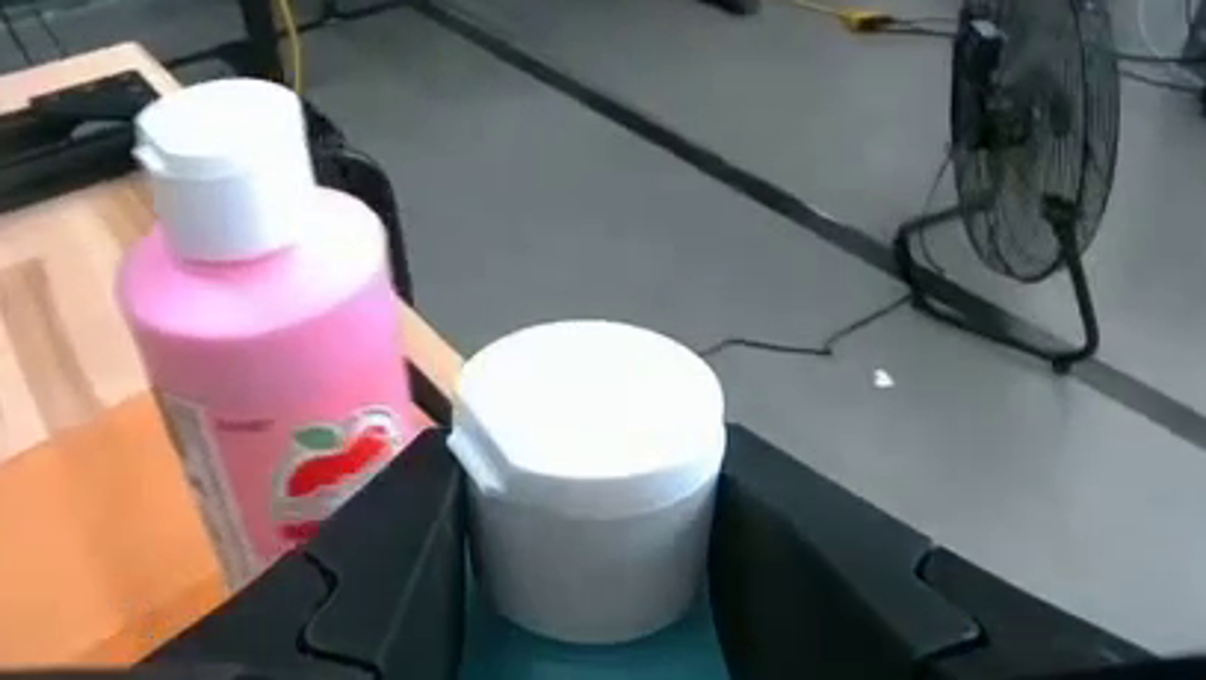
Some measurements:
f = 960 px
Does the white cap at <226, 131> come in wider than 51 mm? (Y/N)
N

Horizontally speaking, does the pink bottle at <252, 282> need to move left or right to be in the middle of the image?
right

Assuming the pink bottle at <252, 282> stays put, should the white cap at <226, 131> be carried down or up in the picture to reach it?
down

